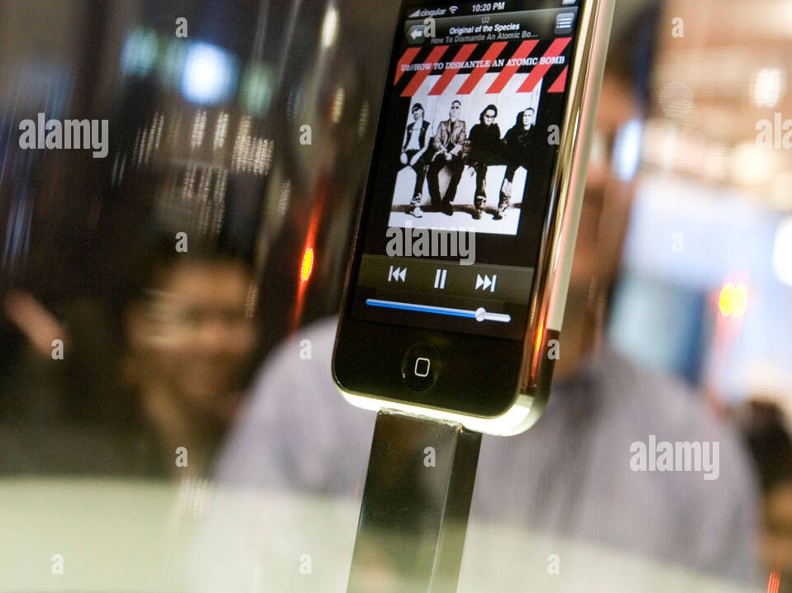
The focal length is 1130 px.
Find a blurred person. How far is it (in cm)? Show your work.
Pixel: (547, 454)
Edge pixels: (241, 407), (741, 446)
Size in the image = √((741 − 241)² + (446 − 407)²) = 502 px
Real size ≈ 46.0 cm
Depth = focal length × real size / size in the image = 1130 × 46.0 / 502 = 103.5 cm
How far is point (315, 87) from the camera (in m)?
1.012
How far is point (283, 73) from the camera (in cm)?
100.9
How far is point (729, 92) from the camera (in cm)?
99.1
